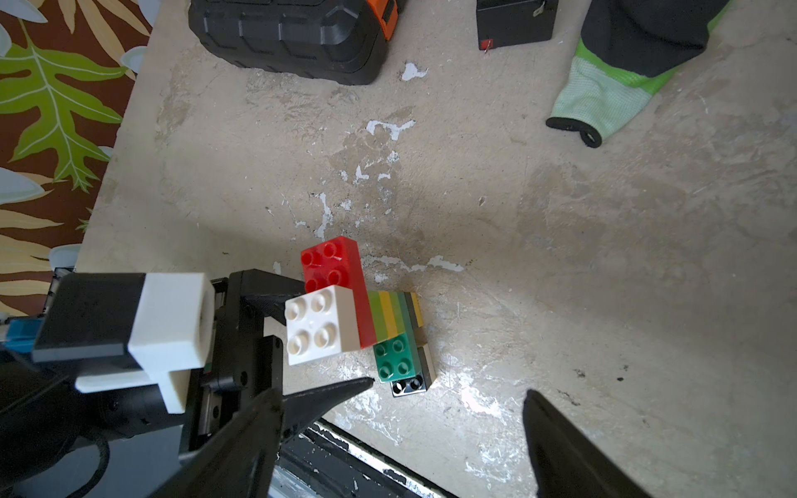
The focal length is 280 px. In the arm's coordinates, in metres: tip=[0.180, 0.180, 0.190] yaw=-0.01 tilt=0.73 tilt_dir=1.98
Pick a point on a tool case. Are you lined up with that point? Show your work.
Tool case: at (314, 38)
Where the gripper would land if lowered vertically: (464, 343)
Offset right in the picture ~ -0.133 m
Offset up in the picture ~ 0.282 m
Picture right, in the arm's axes = (cos(yaw), sin(yaw)) = (cos(-0.01), sin(-0.01)) = (1.000, -0.010)
Picture up, in the arm's axes = (-sin(yaw), cos(yaw)) = (0.010, 1.000)
Move = offset right * picture right + offset up * picture up = -0.133 * (1.000, -0.010) + 0.282 * (0.010, 1.000) = (-0.130, 0.283) m
New position = tip + move = (0.180, 0.180) + (-0.130, 0.283) = (0.050, 0.463) m
Distance to move = sqrt((-0.130)**2 + 0.283**2) = 0.311 m
Lined up (within 0.02 m)? 0.311 >= 0.02, so no
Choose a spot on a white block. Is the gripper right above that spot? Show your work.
White block: at (319, 313)
Where the gripper would land if lowered vertically: (464, 343)
Offset right in the picture ~ -0.053 m
Offset up in the picture ~ 0.026 m
Picture right, in the arm's axes = (cos(yaw), sin(yaw)) = (cos(-0.01), sin(-0.01)) = (1.000, -0.010)
Picture up, in the arm's axes = (-sin(yaw), cos(yaw)) = (0.010, 1.000)
Move = offset right * picture right + offset up * picture up = -0.053 * (1.000, -0.010) + 0.026 * (0.010, 1.000) = (-0.053, 0.027) m
New position = tip + move = (0.180, 0.180) + (-0.053, 0.027) = (0.127, 0.207) m
Distance to move = sqrt((-0.053)**2 + 0.027**2) = 0.059 m
Lined up (within 0.02 m)? 0.059 >= 0.02, so no
